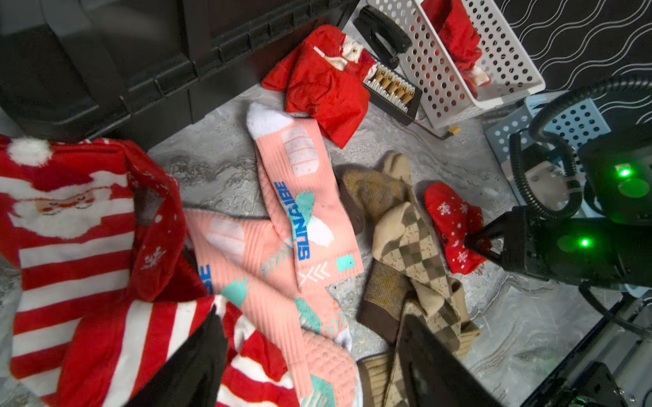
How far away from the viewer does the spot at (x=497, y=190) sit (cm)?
About 46.0 cm.
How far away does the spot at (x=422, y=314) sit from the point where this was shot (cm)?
About 31.4 cm.
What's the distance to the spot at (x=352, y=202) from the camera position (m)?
About 0.317 m.
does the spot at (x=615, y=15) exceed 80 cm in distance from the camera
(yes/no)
No.
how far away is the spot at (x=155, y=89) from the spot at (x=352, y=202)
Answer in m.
About 0.221 m.
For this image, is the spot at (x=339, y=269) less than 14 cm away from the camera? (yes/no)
No.
